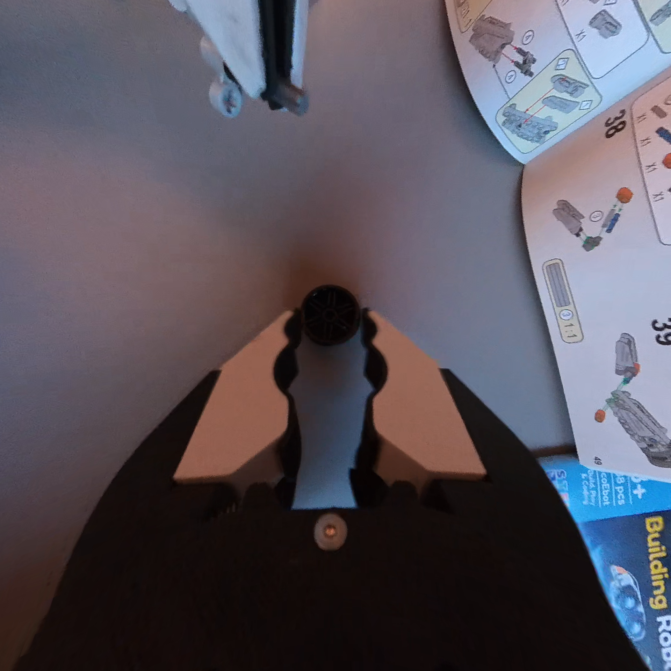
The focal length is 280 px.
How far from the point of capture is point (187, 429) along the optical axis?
0.241ft

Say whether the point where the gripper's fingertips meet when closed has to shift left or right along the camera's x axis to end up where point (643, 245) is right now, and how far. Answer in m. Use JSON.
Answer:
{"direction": "right", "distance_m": 0.140}

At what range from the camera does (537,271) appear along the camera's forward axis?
16.2 cm

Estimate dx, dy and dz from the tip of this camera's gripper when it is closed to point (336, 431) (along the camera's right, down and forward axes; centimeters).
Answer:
(0.2, 6.6, 0.2)

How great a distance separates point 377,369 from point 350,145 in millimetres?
140

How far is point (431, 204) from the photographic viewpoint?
16.8 cm

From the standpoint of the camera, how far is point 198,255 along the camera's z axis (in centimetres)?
15.4

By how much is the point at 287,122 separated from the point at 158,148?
7.4 cm

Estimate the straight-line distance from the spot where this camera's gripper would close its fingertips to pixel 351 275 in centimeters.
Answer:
2.5

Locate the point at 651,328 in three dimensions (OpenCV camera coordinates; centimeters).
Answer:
(14.6, -0.3, 13.0)

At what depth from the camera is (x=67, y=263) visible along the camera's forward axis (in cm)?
14.8

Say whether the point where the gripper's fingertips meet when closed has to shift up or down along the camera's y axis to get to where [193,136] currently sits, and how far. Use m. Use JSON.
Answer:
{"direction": "up", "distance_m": 0.098}

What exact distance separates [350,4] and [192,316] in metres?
0.210

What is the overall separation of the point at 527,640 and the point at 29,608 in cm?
22.0

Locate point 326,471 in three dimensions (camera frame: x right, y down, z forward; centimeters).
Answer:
(-0.5, 7.4, 15.4)

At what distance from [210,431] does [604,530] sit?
22.3 centimetres

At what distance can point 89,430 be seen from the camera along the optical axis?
0.144 m

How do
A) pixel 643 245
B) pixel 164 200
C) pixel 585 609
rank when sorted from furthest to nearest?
1. pixel 164 200
2. pixel 643 245
3. pixel 585 609

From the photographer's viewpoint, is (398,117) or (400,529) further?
(398,117)

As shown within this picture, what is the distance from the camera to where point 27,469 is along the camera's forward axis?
14.0 cm

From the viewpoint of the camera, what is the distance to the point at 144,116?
15.6 cm

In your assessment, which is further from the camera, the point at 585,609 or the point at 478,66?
the point at 478,66

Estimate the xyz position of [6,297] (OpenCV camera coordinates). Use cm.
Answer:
(-16.8, -2.0, 14.4)

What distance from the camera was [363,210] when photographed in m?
0.164

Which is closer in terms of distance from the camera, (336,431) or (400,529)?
(400,529)

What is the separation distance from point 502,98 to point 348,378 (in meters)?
0.175

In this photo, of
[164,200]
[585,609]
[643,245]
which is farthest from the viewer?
[164,200]
